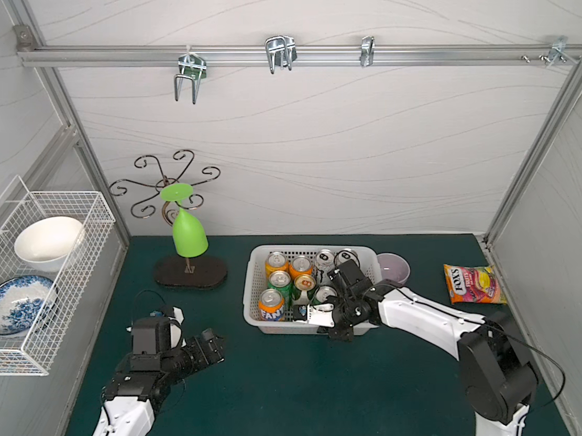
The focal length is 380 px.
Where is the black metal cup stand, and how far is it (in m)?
(194, 272), 1.138 m
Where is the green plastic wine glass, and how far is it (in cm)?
(190, 241), 95.5 cm
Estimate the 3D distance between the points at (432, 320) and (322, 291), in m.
0.395
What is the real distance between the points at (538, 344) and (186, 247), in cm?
98.6
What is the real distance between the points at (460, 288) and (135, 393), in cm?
89.6
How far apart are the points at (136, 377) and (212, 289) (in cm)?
53.3
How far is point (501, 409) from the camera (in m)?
0.511
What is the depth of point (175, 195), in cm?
88.5
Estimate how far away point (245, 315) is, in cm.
93.3
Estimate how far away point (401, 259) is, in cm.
112.1
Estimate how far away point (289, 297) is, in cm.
101.0
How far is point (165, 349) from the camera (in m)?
0.657
